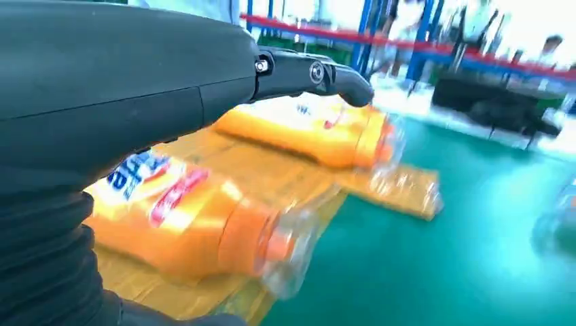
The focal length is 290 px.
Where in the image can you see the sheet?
[272, 170]

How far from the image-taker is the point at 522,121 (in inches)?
28.59
